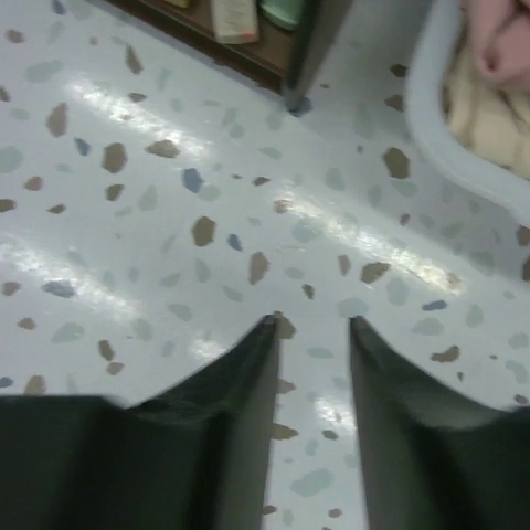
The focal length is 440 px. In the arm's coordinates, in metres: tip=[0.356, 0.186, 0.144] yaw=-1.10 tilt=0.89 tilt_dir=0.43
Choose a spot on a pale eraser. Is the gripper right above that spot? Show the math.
Pale eraser: at (235, 24)
Going straight down, the gripper lands at: (304, 301)
Offset right in the image: about -0.036 m
Offset up in the image: about 0.141 m
Image right, in the arm's axes = (cos(yaw), sin(yaw)) = (cos(-1.10), sin(-1.10)) = (0.454, -0.891)
Image up, in the arm's axes = (-sin(yaw), cos(yaw)) = (0.891, 0.454)
Move = offset right * image right + offset up * image up = -0.036 * (0.454, -0.891) + 0.141 * (0.891, 0.454) = (0.109, 0.096) m
Target = tip + move = (0.356, 0.186) + (0.109, 0.096) = (0.465, 0.282) m
Distance to move = sqrt(0.109^2 + 0.096^2) = 0.145 m
Lined up (within 0.02 m)? 0.145 >= 0.02, so no
